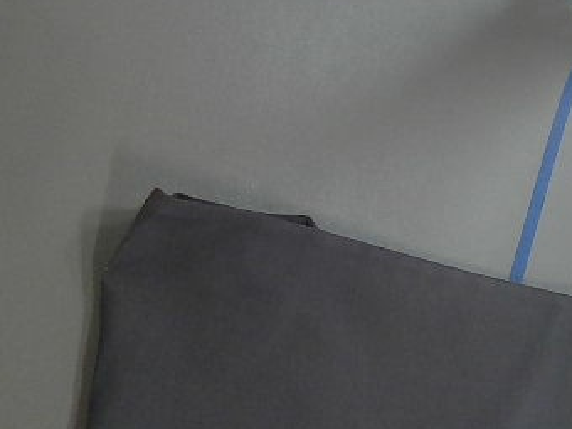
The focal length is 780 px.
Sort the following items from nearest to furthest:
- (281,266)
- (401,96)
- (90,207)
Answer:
(90,207), (281,266), (401,96)

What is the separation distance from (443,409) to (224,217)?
151 millimetres

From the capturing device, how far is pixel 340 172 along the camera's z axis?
0.379 metres

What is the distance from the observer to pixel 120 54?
328mm

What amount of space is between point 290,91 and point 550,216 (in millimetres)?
184

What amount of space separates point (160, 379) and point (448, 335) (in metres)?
0.159

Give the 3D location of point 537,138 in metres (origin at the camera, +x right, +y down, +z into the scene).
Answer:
(0.148, -0.044, 0.461)

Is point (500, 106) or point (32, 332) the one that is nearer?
point (32, 332)

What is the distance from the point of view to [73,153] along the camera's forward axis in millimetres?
310

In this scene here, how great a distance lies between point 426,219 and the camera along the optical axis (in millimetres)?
404

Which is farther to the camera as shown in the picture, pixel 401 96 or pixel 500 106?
pixel 500 106

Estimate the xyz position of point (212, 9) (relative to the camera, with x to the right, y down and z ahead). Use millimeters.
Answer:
(-33, -92, 357)

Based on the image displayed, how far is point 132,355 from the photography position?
30.6 cm

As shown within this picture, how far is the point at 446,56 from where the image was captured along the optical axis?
0.432 metres

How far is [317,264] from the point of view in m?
0.362

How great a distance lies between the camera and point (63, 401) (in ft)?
0.952

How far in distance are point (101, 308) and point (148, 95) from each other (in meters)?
0.092

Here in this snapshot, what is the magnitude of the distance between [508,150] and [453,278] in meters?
0.089

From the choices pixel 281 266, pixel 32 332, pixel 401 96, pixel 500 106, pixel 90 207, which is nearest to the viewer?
pixel 32 332

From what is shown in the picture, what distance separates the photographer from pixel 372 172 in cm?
39.0

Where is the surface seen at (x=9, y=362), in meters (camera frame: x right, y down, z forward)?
(-0.100, 0.054, 0.283)

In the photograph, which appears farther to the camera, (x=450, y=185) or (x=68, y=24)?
(x=450, y=185)

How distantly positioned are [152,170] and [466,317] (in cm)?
18.5
